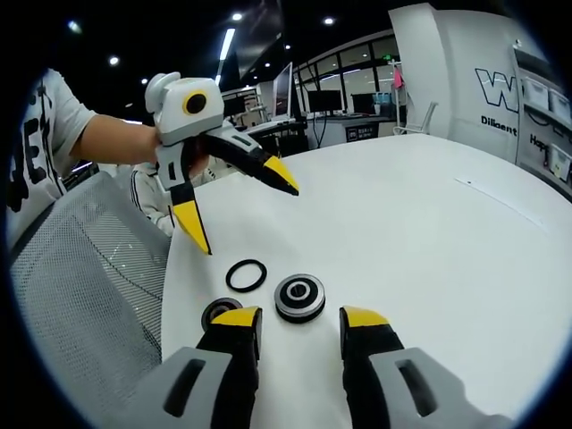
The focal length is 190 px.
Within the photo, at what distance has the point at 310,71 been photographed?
3569mm

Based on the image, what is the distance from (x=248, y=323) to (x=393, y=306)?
0.392ft

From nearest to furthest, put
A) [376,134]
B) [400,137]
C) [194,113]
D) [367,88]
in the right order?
[194,113] → [400,137] → [376,134] → [367,88]

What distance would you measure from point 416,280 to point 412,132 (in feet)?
6.077

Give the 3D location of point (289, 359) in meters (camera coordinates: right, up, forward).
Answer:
(-0.004, -0.104, 0.114)

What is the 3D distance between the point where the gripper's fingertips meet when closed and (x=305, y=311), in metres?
0.014

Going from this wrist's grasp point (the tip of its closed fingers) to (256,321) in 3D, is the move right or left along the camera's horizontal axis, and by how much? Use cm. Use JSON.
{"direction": "left", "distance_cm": 2.5}

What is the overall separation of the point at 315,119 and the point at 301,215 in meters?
2.220

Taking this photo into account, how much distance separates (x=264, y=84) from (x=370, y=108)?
307.7 centimetres

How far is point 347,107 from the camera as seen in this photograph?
3.439 metres

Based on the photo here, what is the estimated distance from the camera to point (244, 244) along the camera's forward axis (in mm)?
247

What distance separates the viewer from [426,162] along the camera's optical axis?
416 mm

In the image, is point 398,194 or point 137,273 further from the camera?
point 398,194

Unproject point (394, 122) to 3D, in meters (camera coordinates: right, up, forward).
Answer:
(1.250, 1.225, 1.916)

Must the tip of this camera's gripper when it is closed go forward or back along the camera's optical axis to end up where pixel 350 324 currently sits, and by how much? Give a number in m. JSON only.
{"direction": "back", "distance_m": 0.046}

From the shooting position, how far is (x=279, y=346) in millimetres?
125

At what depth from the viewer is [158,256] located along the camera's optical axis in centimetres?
25.0

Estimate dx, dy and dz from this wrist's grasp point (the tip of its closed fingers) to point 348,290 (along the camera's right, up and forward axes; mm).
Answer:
(45, -3, 35)

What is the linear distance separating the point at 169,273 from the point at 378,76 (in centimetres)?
396.4

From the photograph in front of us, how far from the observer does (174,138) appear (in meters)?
0.157

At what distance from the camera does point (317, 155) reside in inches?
22.42

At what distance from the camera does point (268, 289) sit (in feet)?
0.585

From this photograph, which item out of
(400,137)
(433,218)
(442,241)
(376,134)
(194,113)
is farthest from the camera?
(376,134)

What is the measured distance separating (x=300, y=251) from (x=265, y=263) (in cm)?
4.2

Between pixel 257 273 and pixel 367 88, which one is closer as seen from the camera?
pixel 257 273

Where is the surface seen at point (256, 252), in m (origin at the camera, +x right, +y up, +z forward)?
(-0.048, -0.040, 0.229)

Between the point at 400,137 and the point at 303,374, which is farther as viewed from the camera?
the point at 400,137
